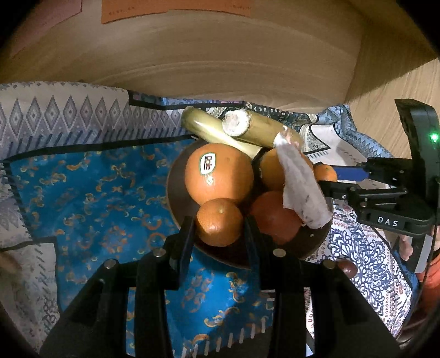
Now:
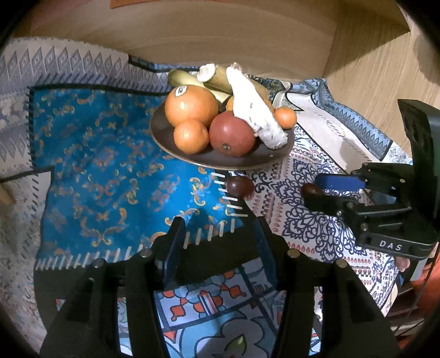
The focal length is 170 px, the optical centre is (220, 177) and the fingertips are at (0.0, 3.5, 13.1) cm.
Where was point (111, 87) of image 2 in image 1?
[110, 143]
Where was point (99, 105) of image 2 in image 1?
[97, 170]
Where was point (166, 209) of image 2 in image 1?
[204, 310]
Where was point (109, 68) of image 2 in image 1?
[103, 118]
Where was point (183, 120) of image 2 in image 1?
[212, 200]
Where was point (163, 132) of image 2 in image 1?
[184, 201]
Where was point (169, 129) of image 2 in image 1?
[191, 201]
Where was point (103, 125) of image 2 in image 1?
[107, 190]
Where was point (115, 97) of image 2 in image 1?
[116, 155]
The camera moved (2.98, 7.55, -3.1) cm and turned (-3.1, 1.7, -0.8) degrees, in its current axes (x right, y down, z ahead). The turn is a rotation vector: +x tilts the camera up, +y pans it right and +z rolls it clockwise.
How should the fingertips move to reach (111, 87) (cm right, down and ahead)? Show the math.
Match in image 1: (110, 143)
Lens distortion: too large to triangulate
Depth ≈ 16.5 cm
Right of the camera ≈ -14.2 cm
Down from the camera ≈ -11.7 cm
Offset = (right, down, depth) − fingertips = (-14.2, -11.7, 16.5) − (0.0, 3.5, 13.1) = (-14.2, -15.2, 3.4) cm
Would closing now pinch that exact spot? no
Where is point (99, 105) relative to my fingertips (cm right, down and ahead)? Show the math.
Match in image 1: (97, 170)
Lens distortion: too large to triangulate
Depth ≈ 16.1 cm
Right of the camera ≈ -15.4 cm
Down from the camera ≈ -9.1 cm
Offset = (right, down, depth) − fingertips = (-15.4, -9.1, 16.1) − (0.0, 3.5, 13.1) = (-15.4, -12.6, 3.0) cm
Would closing now pinch that exact spot? no
